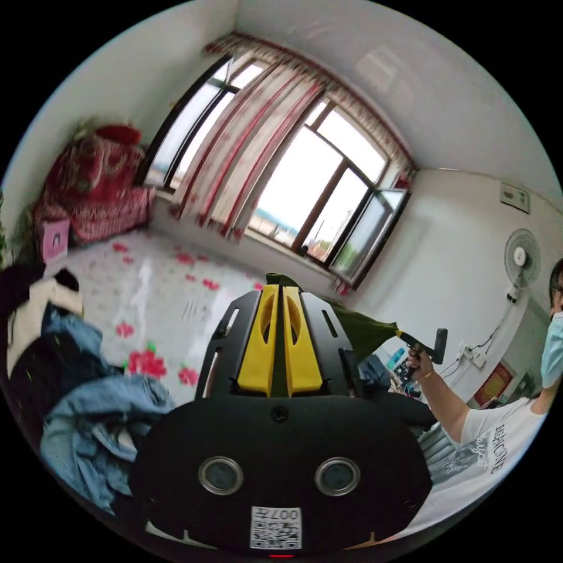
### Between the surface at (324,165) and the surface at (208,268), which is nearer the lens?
The surface at (208,268).

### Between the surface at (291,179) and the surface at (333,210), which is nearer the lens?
The surface at (291,179).

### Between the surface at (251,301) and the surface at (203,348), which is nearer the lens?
The surface at (251,301).

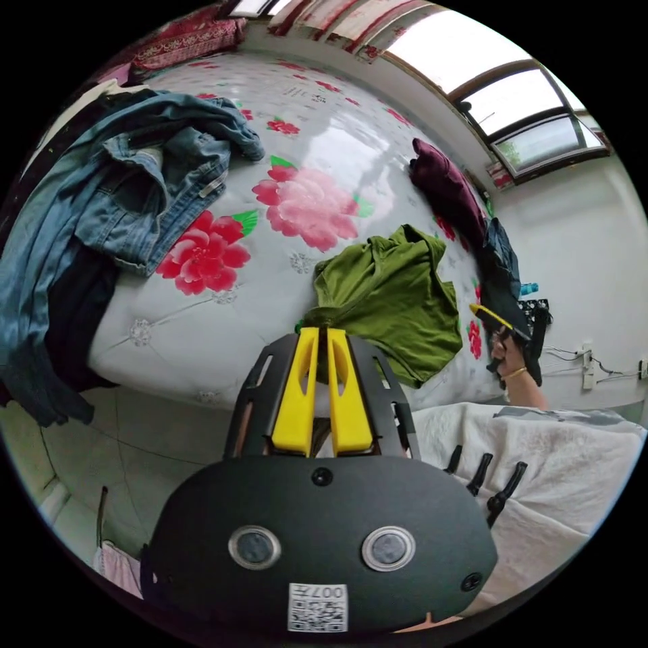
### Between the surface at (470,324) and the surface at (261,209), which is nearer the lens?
The surface at (261,209).

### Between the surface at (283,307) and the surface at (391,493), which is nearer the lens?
The surface at (391,493).

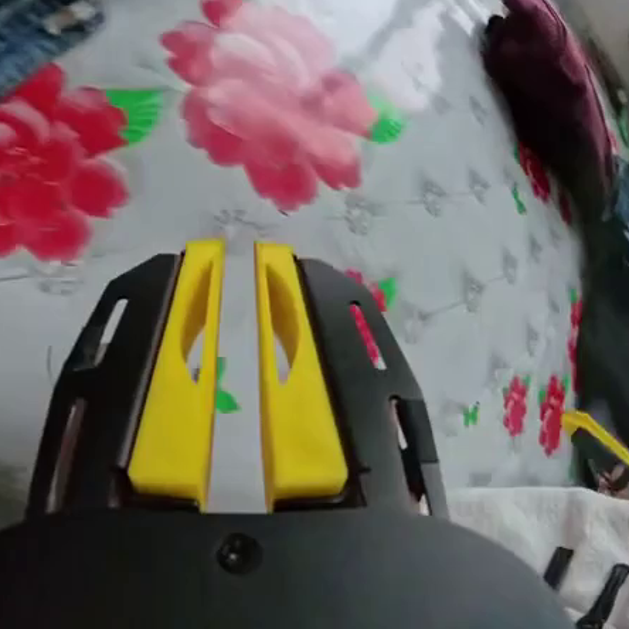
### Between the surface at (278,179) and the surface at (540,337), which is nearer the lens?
The surface at (278,179).

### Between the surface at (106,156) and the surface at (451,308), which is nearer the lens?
The surface at (106,156).

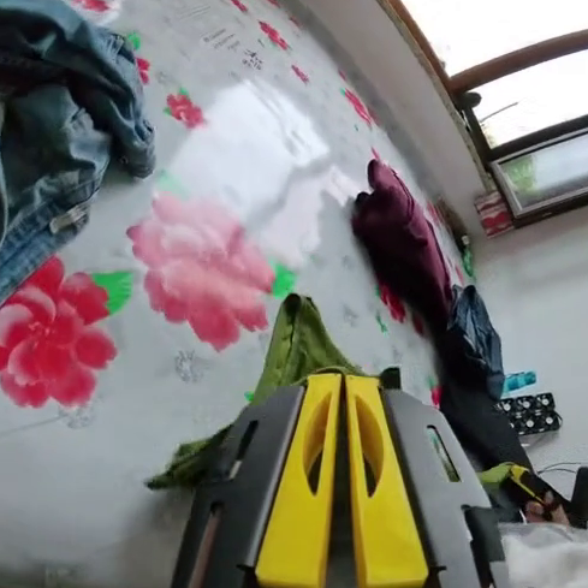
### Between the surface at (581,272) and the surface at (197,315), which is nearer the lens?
The surface at (197,315).

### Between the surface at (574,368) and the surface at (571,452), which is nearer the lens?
The surface at (571,452).

